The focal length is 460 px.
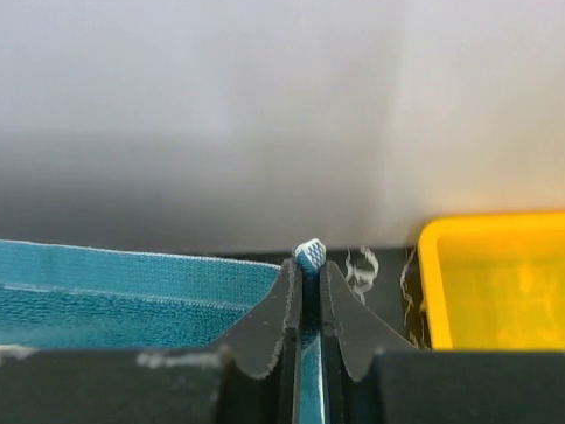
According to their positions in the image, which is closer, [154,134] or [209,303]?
[209,303]

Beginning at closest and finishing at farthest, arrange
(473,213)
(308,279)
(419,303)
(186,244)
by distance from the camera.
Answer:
(308,279)
(473,213)
(419,303)
(186,244)

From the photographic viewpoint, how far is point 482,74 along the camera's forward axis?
190 millimetres

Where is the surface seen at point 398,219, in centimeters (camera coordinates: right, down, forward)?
(8.5, 0.5, 32.9)

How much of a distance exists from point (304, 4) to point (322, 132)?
0.08 meters

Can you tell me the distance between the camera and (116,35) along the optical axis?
0.18 meters

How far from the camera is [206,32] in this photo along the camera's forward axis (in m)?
0.17

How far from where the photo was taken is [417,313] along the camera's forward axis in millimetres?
349

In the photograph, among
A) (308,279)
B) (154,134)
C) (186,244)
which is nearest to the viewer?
(308,279)

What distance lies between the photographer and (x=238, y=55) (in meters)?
0.18

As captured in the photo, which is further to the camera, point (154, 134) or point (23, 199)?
point (23, 199)

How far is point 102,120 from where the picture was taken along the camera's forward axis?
0.23m

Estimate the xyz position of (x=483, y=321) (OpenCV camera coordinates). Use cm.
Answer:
(15.3, 8.3, 33.6)

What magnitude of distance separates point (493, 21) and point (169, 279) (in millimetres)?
156

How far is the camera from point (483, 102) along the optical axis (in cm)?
20.7

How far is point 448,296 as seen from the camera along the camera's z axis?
1.135 ft

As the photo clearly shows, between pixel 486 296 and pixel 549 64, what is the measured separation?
0.21 metres

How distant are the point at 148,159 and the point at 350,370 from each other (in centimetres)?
21.8

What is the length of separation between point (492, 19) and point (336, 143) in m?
0.10

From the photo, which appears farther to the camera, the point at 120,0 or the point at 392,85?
the point at 392,85

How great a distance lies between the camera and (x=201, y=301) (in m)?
0.18

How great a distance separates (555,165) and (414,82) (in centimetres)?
12.2

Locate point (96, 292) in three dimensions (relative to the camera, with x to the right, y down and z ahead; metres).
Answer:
(-0.071, 0.031, 0.180)
